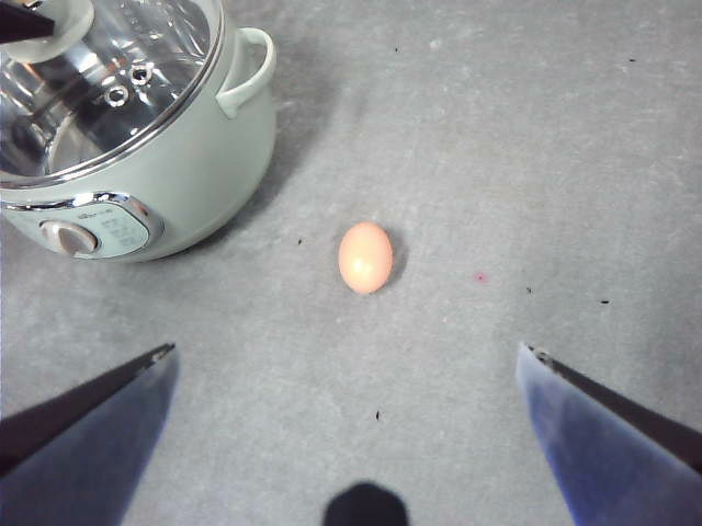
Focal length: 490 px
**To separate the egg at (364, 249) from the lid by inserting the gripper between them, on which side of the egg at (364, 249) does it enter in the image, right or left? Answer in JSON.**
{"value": "left"}

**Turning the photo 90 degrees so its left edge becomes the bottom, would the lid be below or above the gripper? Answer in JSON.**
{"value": "below"}

